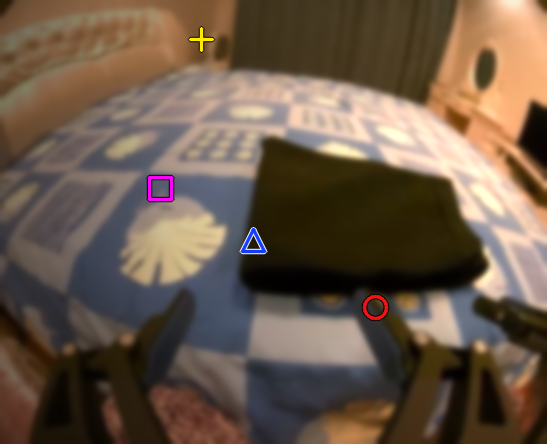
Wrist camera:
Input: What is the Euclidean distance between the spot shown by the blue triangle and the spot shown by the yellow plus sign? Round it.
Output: 2.8 m
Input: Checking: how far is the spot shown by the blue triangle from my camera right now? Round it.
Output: 0.2 m
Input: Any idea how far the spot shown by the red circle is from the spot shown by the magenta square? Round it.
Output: 0.3 m
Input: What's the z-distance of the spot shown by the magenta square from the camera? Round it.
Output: 0.3 m
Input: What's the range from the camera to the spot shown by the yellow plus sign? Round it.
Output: 1.9 m
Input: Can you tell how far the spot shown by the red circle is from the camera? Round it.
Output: 0.1 m
